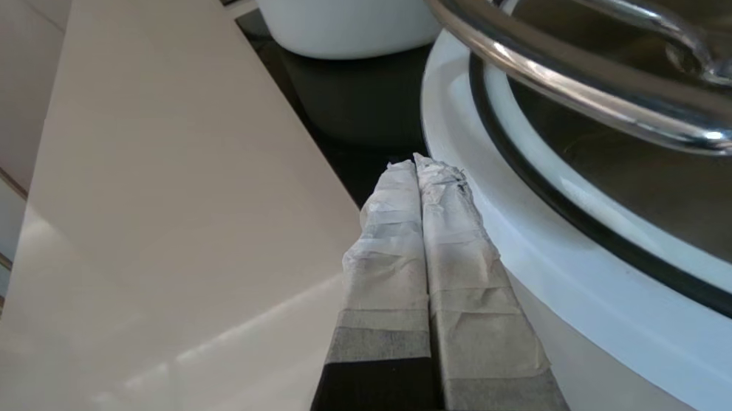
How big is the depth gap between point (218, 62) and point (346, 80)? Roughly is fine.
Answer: 0.11 m
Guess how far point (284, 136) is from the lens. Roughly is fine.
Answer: 0.43 m
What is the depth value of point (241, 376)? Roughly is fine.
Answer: 0.27 m
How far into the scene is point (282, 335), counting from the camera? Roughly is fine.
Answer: 0.28 m
